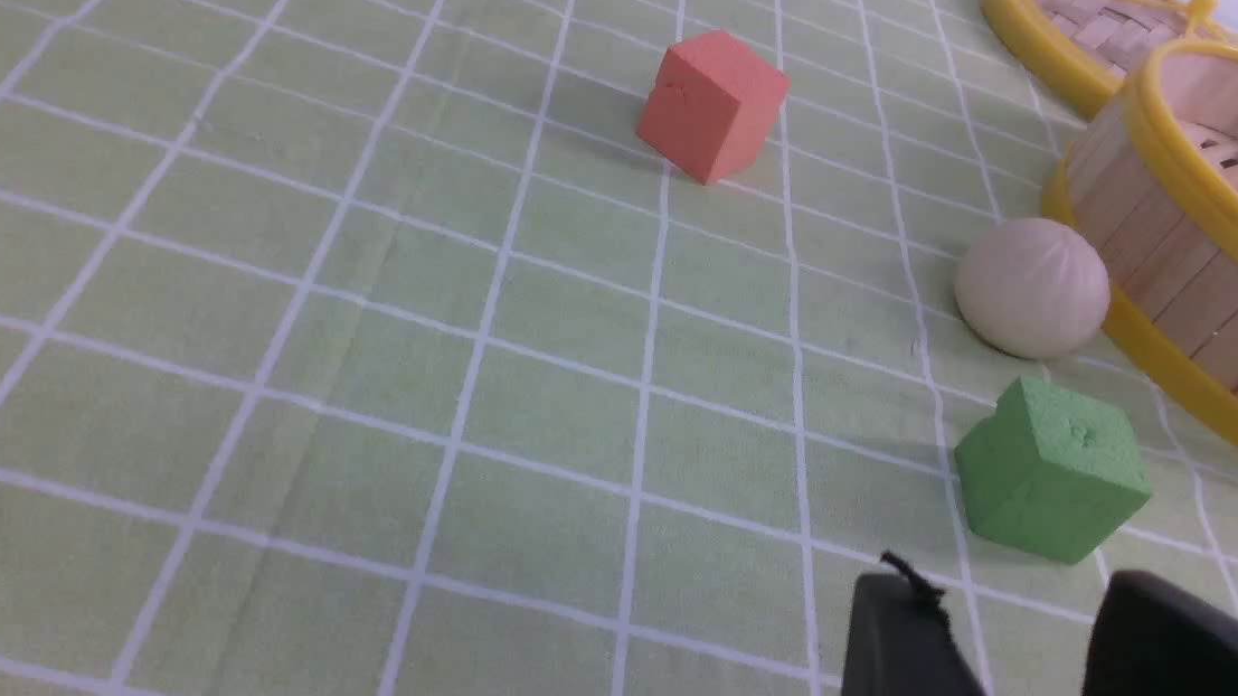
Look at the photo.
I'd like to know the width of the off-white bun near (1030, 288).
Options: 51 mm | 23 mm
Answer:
51 mm
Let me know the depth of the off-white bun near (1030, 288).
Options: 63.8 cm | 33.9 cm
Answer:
33.9 cm
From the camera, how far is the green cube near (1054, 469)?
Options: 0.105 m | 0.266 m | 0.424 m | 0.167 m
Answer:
0.266 m
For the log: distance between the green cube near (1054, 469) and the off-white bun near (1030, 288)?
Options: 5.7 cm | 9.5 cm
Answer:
9.5 cm
